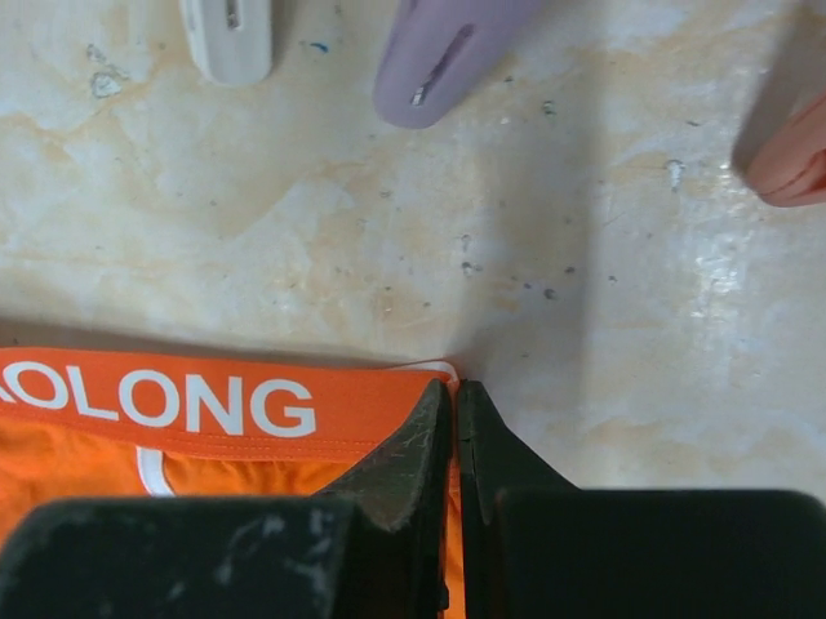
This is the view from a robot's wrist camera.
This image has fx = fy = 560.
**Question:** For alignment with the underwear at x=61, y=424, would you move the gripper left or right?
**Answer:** left

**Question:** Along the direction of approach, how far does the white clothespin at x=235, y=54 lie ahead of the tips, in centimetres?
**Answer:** 3.9 cm

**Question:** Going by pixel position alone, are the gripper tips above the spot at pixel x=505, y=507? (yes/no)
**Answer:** yes

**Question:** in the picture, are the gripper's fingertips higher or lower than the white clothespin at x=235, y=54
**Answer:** lower

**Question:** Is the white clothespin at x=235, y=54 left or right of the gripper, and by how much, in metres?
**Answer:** 0.047 m to the left

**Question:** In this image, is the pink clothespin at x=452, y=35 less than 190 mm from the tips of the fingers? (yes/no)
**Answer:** yes

